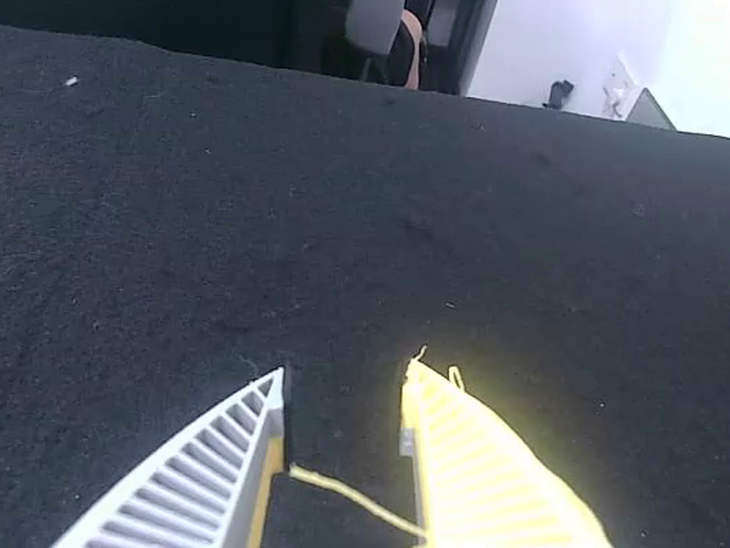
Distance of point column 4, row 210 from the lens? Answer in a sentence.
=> Point column 4, row 210 appears at a camera distance of 0.282 m.
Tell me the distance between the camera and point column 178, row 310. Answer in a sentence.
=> Point column 178, row 310 lies at roughly 0.256 m from the camera.
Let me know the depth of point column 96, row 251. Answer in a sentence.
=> The camera sees point column 96, row 251 at a depth of 0.273 m.
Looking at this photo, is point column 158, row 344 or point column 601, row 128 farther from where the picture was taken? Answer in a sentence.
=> Of the pair point column 158, row 344 and point column 601, row 128, the one farther out is point column 601, row 128.
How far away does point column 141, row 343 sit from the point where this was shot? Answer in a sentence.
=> The image puts point column 141, row 343 at a depth of 0.242 m.
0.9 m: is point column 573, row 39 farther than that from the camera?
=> yes
